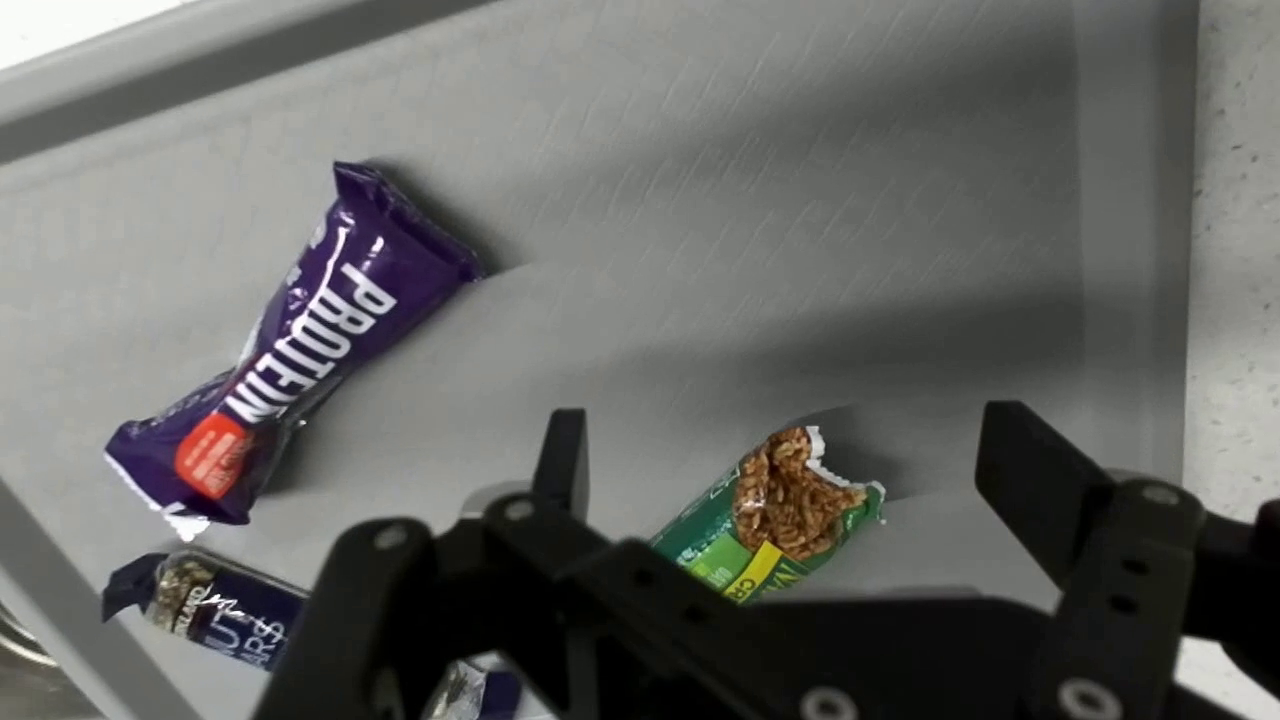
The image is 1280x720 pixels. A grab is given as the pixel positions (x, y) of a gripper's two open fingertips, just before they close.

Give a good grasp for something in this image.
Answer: [[232, 321], [354, 413]]

